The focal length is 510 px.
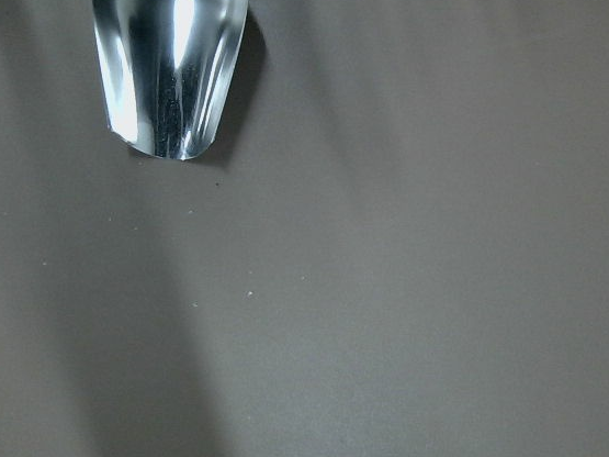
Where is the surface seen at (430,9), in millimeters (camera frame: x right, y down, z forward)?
(87, -152, 351)

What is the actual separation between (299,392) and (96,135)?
227 mm

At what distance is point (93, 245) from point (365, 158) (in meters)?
0.20

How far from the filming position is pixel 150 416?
354mm

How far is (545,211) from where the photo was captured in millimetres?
357

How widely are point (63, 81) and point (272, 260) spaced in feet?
0.62

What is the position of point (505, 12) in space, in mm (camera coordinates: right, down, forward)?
(140, -150, 353)

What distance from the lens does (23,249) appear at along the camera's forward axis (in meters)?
0.35

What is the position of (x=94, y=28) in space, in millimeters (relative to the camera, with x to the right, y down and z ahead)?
(-144, -138, 349)

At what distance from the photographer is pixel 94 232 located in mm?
350

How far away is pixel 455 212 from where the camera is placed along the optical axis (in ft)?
1.17

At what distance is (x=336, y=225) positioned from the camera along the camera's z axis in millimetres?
354

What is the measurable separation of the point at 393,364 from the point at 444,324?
46 millimetres

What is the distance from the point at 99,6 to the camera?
12.47 inches

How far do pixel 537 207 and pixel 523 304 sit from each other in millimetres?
69

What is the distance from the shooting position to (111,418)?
0.35 meters

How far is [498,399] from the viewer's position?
0.36 meters

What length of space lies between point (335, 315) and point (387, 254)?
5.7cm
